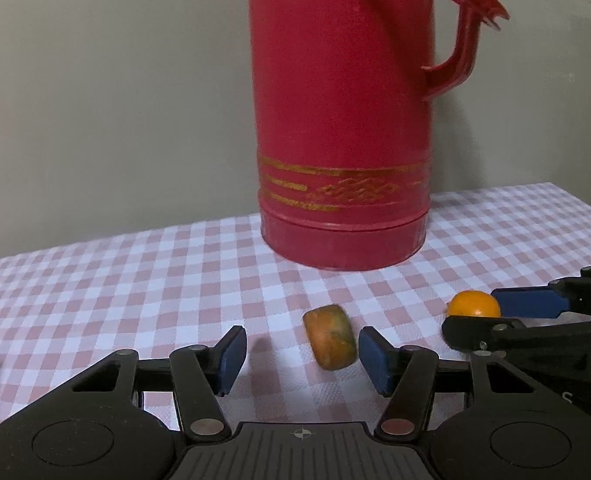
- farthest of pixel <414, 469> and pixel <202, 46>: Pixel <202, 46>
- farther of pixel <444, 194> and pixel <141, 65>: Pixel <444, 194>
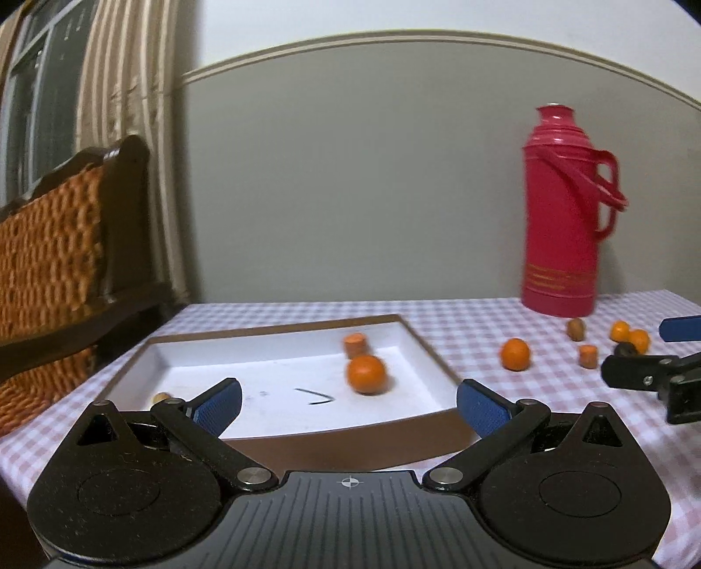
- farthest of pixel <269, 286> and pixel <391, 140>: Pixel <269, 286>
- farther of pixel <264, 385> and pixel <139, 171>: Pixel <139, 171>
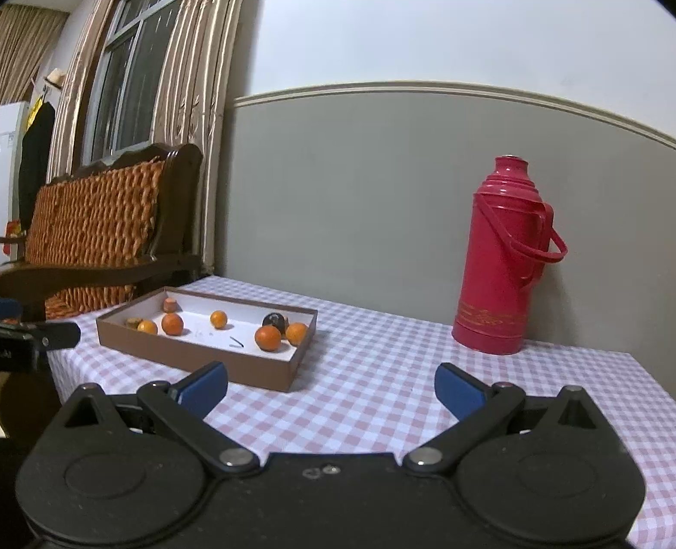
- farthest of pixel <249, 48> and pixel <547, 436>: Pixel <249, 48>
